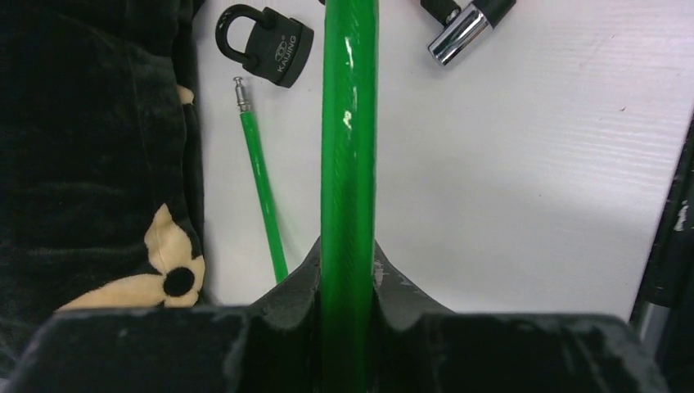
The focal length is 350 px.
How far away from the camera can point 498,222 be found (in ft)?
0.84

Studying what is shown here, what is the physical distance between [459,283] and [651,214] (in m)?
0.13

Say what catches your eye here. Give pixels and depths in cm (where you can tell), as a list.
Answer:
- black padlock [265, 45]: 28.0 cm
- green cable lock [347, 123]

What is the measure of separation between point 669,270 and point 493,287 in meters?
0.10

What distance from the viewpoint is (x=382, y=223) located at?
298 millimetres

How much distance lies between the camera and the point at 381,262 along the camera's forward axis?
0.11 metres

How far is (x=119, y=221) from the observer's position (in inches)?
12.46

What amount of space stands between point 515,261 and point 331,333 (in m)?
0.21

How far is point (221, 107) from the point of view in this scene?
37.2 cm

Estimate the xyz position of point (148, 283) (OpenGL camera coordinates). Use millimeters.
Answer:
(-192, -81, -330)

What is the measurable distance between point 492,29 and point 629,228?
0.522 feet

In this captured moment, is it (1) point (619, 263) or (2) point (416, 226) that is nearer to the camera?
(1) point (619, 263)

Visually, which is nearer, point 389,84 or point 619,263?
point 619,263

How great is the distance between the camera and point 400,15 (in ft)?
0.91

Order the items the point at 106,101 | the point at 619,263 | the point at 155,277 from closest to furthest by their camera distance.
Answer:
the point at 619,263 → the point at 106,101 → the point at 155,277

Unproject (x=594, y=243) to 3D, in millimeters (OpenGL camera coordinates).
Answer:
(158, -30, -230)

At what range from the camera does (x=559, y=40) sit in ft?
0.75

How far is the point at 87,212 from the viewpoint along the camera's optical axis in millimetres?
301
